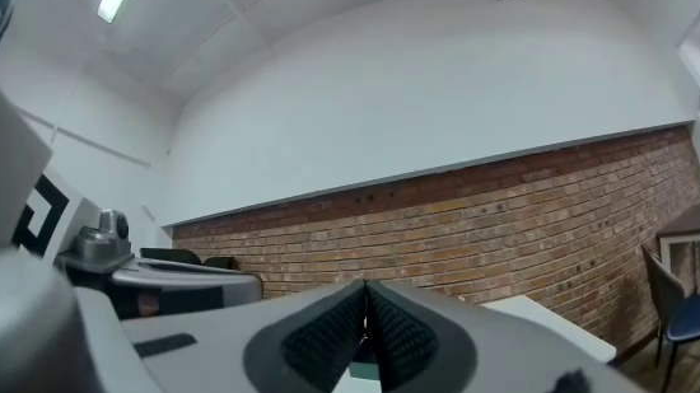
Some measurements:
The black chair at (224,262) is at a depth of 115.6cm.
